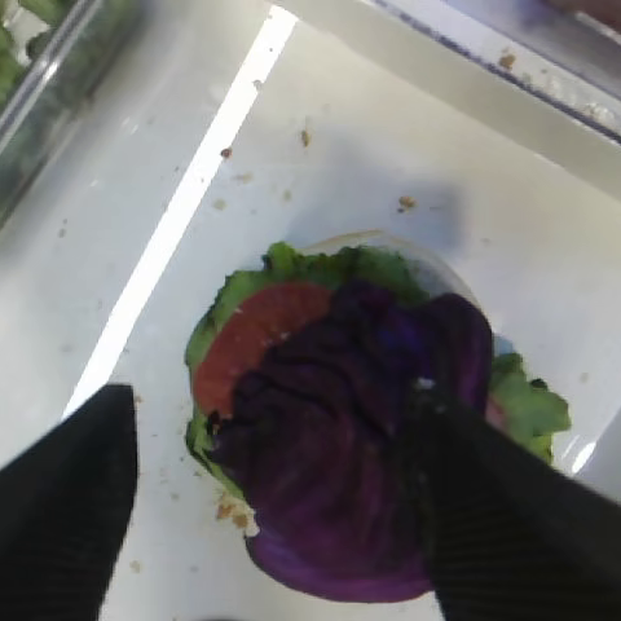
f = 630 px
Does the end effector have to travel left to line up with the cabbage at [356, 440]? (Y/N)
N.
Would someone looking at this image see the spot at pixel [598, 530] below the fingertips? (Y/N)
Y.
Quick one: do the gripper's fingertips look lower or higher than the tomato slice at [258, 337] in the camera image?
The gripper's fingertips are lower in the camera image.
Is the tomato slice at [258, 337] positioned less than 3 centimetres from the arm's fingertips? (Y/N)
N.
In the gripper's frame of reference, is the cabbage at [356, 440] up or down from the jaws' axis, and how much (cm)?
That's 2.5 centimetres down, gripper frame.
